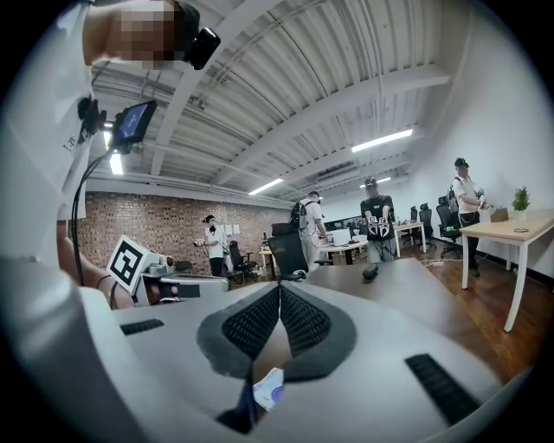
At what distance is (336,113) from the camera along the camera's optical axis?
4.943ft

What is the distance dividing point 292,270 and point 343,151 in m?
3.057

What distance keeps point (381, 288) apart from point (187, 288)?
0.761 m

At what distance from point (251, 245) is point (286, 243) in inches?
122.84

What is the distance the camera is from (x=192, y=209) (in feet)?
10.167

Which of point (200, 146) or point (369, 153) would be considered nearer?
point (200, 146)

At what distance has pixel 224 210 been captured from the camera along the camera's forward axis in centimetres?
390.4

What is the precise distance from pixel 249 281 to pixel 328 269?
280.8 cm

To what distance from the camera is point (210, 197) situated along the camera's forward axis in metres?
3.495

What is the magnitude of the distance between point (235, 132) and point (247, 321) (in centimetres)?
266.8

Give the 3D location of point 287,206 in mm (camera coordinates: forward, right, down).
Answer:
(5618, 383, -495)

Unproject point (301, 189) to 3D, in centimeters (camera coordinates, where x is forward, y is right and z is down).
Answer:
(488.8, 86.7, -106.6)

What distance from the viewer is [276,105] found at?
63.56 inches

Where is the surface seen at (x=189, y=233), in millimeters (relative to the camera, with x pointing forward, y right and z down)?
(2910, -2267, 390)

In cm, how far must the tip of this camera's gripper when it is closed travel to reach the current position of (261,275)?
383.9

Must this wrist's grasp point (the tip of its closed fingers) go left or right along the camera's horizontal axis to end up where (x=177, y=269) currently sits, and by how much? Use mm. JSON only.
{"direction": "left", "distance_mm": 2295}

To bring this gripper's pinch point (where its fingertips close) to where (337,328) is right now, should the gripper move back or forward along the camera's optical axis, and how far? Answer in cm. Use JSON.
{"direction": "back", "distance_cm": 4.4}

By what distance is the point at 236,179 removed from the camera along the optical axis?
3.841 m

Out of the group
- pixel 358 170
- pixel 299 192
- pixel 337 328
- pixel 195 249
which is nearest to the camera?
pixel 337 328

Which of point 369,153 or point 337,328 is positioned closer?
point 337,328

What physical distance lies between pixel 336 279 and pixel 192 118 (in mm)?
2691

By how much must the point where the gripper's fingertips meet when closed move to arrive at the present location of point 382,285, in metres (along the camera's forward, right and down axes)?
(0.411, 0.531, 0.294)

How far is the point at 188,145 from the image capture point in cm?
205.4

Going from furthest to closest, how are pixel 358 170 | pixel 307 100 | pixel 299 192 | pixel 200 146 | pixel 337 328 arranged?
pixel 299 192 → pixel 358 170 → pixel 200 146 → pixel 307 100 → pixel 337 328

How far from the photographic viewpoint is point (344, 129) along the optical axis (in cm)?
221.0

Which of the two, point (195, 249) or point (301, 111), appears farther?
point (195, 249)

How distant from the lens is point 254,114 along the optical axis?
1745 mm
